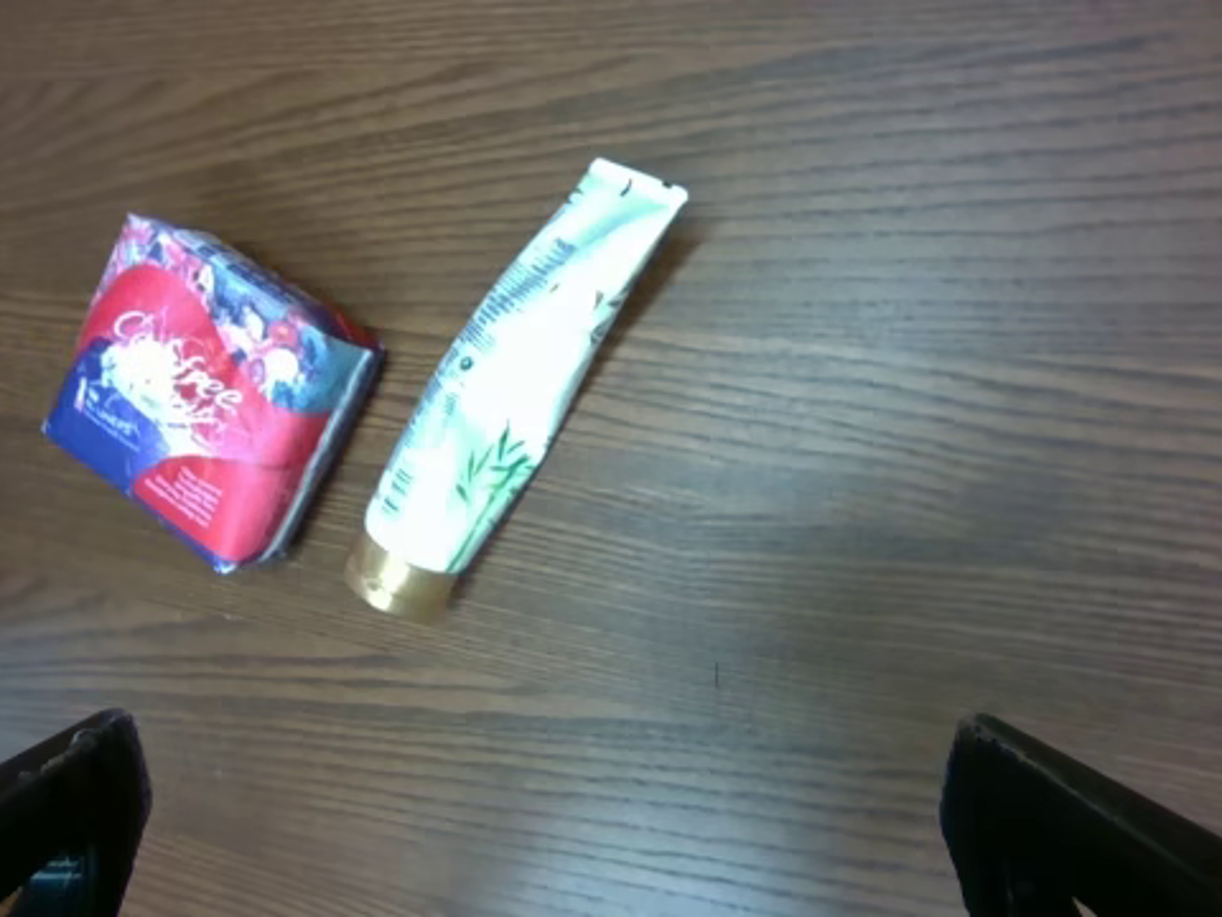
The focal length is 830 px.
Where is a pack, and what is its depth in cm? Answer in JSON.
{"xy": [212, 383], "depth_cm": 35.7}
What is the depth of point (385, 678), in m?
0.400
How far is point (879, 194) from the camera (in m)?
0.329
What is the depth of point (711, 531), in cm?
35.0
